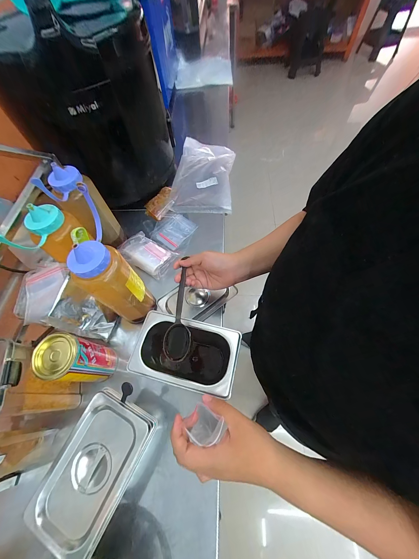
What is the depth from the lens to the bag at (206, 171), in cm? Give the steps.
Edge pixels: (192, 138), (192, 213)
Physical size across the line of sight ≈ 23.9 cm
Size in the image = 213 − 138 = 75 px
Focal length ≈ 220 px
Depth = focal length × physical size ÷ size in the image = 220 × 23.9 ÷ 75 = 70.1 cm
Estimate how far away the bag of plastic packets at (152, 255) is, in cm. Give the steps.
Edge pixels: (123, 243), (168, 270)
Physical size across the line of sight ≈ 13.7 cm
Size in the image = √((168 − 123)² + (270 − 243)²) = 52 px
Depth = focal length × physical size ÷ size in the image = 220 × 13.7 ÷ 52 = 58.0 cm
